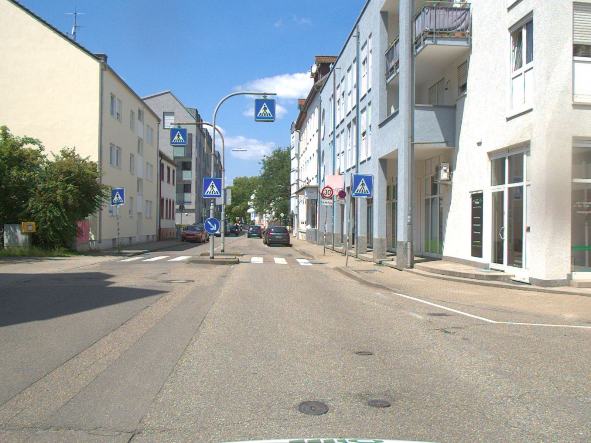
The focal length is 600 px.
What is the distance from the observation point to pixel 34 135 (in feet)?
104

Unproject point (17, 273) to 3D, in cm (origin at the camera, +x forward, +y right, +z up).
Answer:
(1935, -894, -160)

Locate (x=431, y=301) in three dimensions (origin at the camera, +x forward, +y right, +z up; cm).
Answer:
(1276, 292, -165)

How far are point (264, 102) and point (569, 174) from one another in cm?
1285

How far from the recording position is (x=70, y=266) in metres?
22.6

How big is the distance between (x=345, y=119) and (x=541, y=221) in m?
19.2

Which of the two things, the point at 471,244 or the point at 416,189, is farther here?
the point at 416,189

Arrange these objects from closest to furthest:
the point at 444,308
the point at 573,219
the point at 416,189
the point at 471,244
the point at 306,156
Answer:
the point at 444,308 → the point at 573,219 → the point at 471,244 → the point at 416,189 → the point at 306,156

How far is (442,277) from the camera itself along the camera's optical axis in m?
16.5

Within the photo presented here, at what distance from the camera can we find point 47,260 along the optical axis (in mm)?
25528

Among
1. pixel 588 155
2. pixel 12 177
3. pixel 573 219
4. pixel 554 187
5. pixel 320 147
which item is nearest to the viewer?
pixel 554 187

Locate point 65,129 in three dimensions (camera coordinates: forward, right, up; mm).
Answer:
(31737, -12164, 4628)

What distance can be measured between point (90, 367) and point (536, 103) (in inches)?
465

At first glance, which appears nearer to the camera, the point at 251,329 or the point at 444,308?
the point at 251,329

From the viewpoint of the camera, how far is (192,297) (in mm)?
12711

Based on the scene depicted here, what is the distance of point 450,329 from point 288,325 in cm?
249

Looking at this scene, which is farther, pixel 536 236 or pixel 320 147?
pixel 320 147

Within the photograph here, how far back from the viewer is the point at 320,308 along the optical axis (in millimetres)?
11283

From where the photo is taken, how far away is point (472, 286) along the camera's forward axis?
14.9m

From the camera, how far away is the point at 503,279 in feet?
50.0

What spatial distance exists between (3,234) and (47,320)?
67.0ft

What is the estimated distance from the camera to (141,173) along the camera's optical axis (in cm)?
4322

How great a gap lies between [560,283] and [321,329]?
7399 mm
